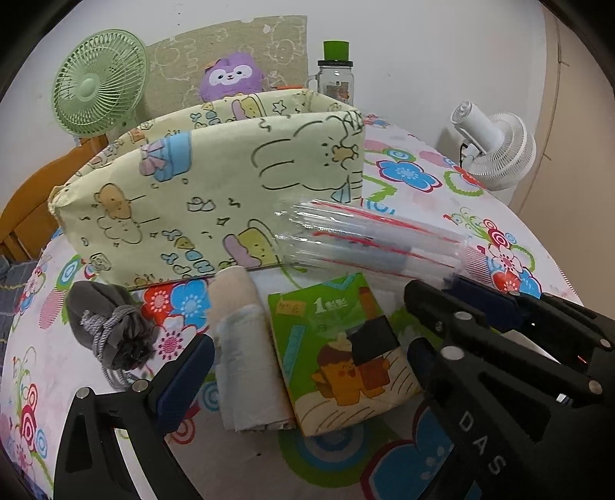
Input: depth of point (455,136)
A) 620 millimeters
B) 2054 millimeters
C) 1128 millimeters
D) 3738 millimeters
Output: A)
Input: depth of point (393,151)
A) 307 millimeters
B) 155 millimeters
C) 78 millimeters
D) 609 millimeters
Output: A)
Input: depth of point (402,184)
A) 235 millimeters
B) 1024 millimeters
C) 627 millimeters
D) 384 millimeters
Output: A)
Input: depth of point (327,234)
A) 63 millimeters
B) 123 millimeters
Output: B)
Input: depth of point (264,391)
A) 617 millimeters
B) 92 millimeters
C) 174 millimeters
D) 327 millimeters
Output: B)
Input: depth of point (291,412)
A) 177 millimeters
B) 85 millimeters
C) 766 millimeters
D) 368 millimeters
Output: B)
